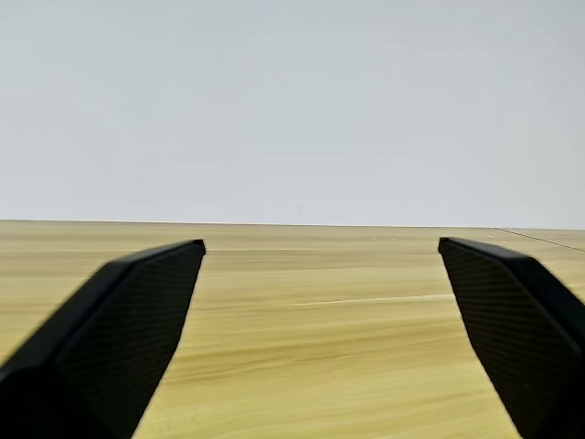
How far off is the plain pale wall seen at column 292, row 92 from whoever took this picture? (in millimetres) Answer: That's 583 millimetres.
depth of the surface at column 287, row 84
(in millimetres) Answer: I'd say 576 millimetres.
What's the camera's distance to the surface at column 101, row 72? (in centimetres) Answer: The surface at column 101, row 72 sits about 53.1 centimetres away.
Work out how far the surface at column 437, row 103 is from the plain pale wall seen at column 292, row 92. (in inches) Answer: Looks like 13.4 inches.
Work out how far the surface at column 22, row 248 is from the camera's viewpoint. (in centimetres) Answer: 45.2 centimetres from the camera.
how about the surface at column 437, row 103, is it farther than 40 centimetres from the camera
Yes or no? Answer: yes
